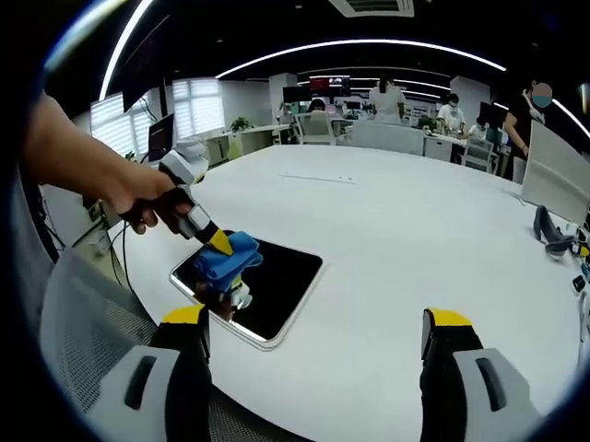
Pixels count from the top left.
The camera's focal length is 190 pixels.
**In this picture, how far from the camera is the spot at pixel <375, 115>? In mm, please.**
The spot at pixel <375, 115> sits about 2124 millimetres away.

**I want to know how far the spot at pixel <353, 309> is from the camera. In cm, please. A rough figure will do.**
It's about 22 centimetres away.

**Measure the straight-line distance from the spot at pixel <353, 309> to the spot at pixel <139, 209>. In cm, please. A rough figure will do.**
Looks like 33 centimetres.

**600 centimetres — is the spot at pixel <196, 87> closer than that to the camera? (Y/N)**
Y

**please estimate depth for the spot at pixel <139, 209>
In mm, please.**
216 millimetres, roughly.

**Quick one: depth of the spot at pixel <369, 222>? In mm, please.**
It's 376 millimetres away.

